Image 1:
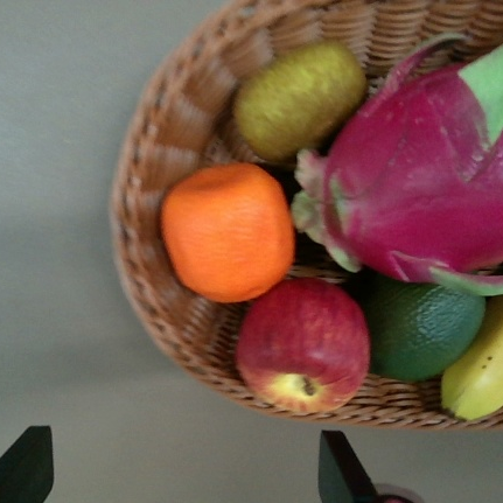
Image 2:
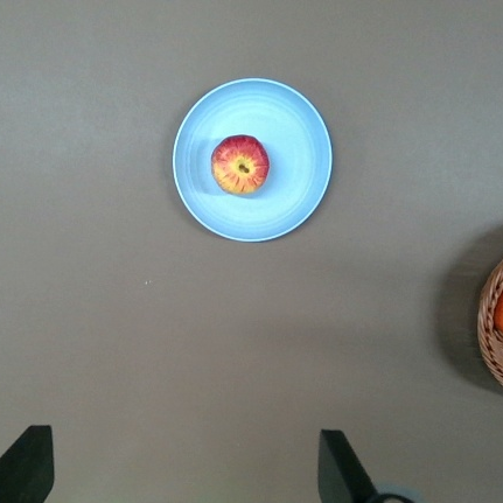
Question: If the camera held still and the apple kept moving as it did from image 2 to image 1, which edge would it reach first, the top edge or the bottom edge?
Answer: The bottom edge.

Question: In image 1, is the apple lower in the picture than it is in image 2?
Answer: Yes.

